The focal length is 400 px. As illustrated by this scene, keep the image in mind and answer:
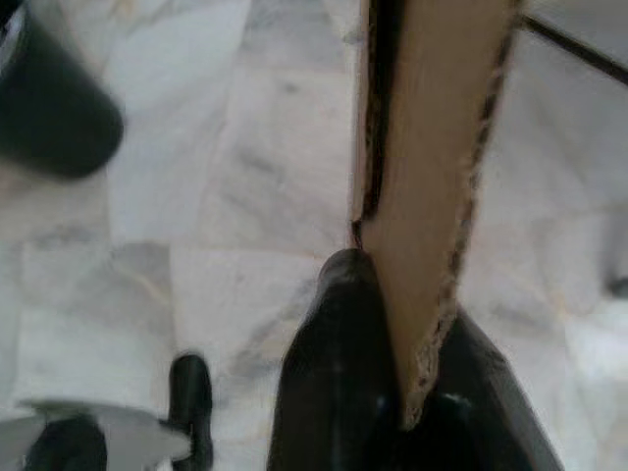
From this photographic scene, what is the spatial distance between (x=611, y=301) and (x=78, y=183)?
1.000 m

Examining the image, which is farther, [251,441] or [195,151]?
[195,151]

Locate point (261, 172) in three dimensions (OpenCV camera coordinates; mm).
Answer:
(-98, -113, 739)

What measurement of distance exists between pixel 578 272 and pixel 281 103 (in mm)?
590

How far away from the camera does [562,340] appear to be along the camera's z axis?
58.6 cm

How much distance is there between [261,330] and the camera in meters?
0.658

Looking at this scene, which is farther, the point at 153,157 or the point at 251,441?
the point at 153,157

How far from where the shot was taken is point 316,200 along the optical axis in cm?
70.4

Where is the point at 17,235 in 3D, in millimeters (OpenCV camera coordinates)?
(-631, 4, 839)

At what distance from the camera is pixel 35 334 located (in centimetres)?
74.1

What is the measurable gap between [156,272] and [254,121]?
1.117 feet

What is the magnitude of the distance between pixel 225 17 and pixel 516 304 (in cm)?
79.8

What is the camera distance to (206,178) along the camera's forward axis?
0.758 m

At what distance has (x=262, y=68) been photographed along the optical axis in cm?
80.5

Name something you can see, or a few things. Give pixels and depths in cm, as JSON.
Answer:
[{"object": "marble floor", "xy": [227, 196], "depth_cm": 73.7}]

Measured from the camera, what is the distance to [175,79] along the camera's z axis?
2.734ft

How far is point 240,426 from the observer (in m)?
0.623
